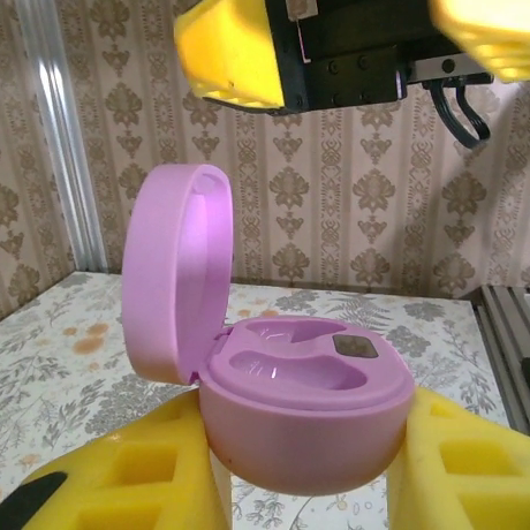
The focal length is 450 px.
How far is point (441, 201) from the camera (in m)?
0.715
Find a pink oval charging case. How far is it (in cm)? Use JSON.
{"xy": [305, 396], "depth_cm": 6.7}
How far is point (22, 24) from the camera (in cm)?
70.0
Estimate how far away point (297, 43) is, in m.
0.218
